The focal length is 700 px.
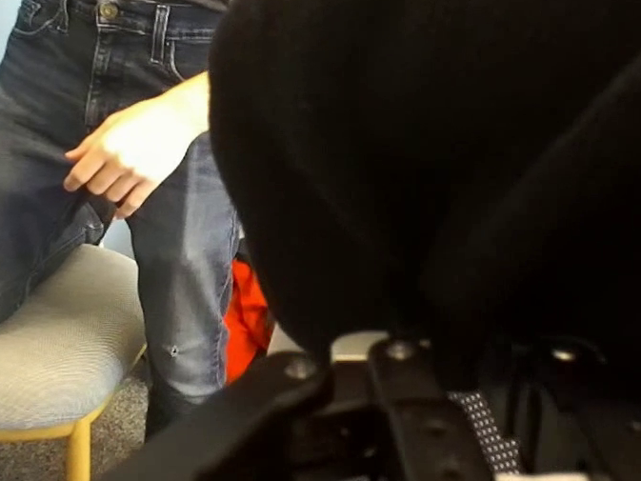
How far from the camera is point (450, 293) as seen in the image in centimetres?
13.3

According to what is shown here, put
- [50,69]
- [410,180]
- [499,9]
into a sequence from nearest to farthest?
[499,9], [410,180], [50,69]

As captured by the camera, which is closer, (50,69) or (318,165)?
(318,165)

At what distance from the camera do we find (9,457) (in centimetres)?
143.3

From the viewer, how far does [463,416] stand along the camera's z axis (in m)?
0.101

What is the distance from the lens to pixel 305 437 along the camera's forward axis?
0.117m

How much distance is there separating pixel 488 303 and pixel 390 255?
0.022 meters

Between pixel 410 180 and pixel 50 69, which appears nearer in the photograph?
pixel 410 180

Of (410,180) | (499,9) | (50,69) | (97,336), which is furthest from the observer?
(97,336)

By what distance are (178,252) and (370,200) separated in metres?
0.881

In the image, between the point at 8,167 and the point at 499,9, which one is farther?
the point at 8,167

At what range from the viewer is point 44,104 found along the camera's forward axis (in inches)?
31.57

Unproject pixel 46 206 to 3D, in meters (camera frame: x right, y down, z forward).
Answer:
(-0.347, -0.044, 0.883)

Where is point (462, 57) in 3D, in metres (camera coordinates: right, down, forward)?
(0.024, -0.031, 0.118)

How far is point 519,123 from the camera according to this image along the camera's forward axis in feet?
0.391

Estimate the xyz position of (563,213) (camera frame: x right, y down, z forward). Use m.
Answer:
(0.040, -0.004, 0.116)

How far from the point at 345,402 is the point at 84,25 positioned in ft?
2.446

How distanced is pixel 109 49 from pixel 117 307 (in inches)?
19.48

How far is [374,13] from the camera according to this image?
0.408ft

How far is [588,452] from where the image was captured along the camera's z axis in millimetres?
99

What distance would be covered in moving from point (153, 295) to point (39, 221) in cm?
21.2

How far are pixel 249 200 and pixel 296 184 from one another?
0.014m

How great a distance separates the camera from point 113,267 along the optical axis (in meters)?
1.217
